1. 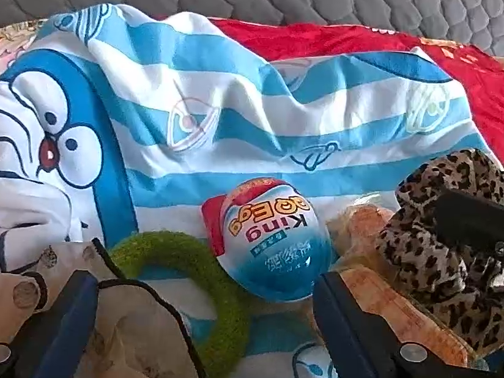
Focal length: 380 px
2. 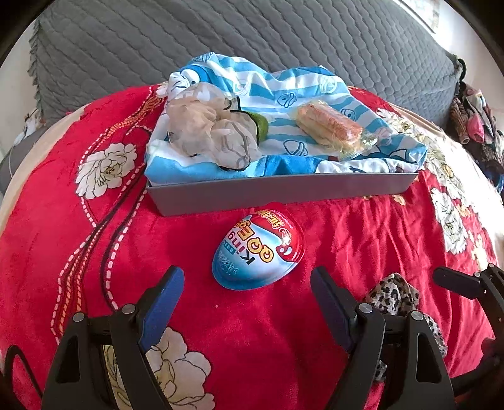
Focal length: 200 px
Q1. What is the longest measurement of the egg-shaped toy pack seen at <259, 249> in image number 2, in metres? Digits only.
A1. 0.066

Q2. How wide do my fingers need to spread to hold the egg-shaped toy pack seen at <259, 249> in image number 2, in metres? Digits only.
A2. 0.047

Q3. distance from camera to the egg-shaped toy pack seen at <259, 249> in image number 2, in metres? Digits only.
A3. 0.115

